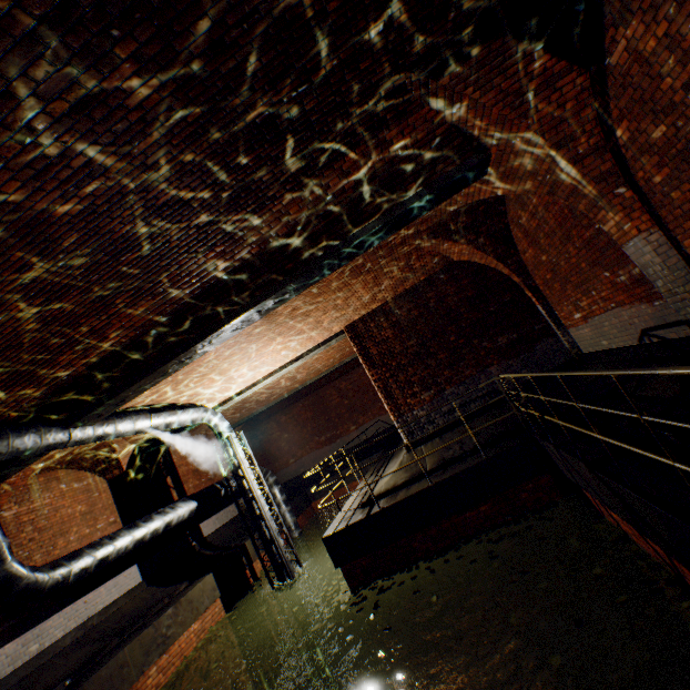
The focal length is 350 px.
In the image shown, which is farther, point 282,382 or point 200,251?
point 282,382

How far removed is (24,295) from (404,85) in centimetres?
473

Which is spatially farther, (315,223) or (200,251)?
(315,223)

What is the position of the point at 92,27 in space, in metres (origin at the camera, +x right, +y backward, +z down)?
(-1.47, -2.05, -1.85)

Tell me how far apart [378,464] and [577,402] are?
35.4ft

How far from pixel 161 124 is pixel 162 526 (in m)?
10.1

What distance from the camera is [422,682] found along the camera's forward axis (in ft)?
23.6

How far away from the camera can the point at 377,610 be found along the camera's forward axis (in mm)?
7528

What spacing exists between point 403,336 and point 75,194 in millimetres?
8178

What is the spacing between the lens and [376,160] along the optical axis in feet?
15.0

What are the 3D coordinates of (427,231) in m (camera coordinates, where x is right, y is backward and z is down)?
(1.84, -7.93, -2.54)

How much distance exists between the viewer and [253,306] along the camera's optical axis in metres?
5.88

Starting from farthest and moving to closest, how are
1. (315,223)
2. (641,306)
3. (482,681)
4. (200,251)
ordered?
(482,681) > (641,306) > (315,223) > (200,251)

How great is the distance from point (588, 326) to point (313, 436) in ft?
52.4

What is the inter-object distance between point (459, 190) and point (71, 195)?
5123 millimetres

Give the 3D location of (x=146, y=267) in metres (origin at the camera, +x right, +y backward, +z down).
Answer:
(-2.48, -4.42, -0.97)

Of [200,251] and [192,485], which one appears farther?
[192,485]

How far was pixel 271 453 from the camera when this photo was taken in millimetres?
21417

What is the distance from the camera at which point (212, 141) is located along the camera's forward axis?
330 centimetres

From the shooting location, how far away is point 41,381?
5.44 metres

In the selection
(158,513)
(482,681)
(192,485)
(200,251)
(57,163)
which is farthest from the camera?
(192,485)

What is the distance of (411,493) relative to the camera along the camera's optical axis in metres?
7.61

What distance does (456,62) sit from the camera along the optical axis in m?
3.80
